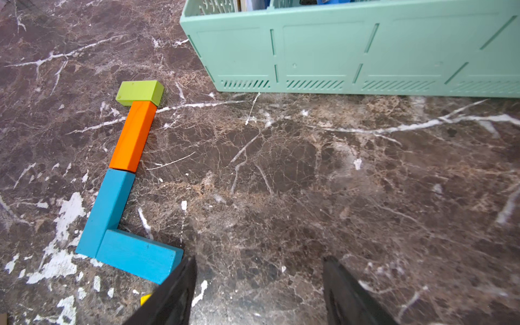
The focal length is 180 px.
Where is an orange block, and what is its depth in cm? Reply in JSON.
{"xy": [125, 157], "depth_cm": 22.2}
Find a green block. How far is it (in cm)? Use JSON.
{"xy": [145, 89], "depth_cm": 24.9}
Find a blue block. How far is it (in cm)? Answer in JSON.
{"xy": [118, 182], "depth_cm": 21.2}
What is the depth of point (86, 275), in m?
0.203
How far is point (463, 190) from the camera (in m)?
0.159
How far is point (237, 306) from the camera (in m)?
0.166
